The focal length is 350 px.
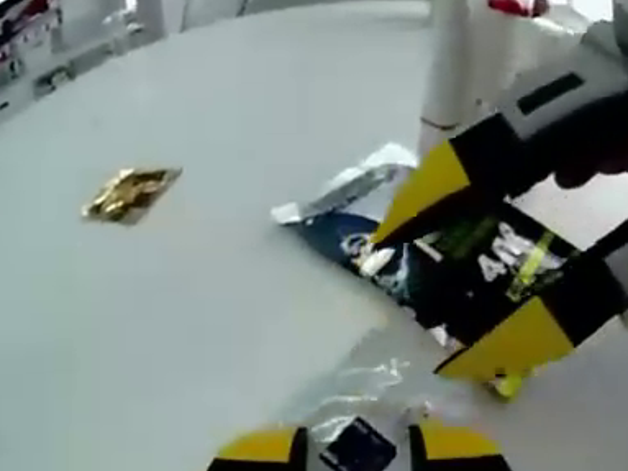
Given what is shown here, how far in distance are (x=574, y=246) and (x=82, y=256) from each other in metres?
0.324

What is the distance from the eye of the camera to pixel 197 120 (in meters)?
0.331

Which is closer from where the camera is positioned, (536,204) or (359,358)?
(359,358)

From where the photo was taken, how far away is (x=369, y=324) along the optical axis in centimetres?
15.2

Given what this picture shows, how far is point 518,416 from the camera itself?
0.112 metres

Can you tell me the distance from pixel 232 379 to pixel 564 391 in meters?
0.152

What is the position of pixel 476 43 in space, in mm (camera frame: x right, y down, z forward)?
(98, -126, 180)

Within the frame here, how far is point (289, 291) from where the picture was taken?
0.554 ft

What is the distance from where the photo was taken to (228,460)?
7.6 centimetres

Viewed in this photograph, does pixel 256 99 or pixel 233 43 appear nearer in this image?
pixel 256 99

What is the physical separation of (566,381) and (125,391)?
20.7 centimetres

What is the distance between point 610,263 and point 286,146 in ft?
0.780

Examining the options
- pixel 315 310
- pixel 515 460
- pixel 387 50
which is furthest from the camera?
pixel 387 50

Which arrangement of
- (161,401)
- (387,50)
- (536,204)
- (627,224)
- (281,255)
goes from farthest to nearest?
(387,50)
(536,204)
(281,255)
(161,401)
(627,224)

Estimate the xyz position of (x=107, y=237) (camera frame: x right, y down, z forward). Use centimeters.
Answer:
(-14.4, -0.3, 21.2)

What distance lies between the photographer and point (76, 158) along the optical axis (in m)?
0.316

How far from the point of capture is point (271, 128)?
0.978ft

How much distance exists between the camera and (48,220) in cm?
23.8

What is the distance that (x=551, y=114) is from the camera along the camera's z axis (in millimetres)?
91

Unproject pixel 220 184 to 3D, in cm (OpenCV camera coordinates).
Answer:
(-6.6, -3.7, 24.0)

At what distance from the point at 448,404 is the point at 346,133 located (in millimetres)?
225

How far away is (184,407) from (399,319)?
10.4cm
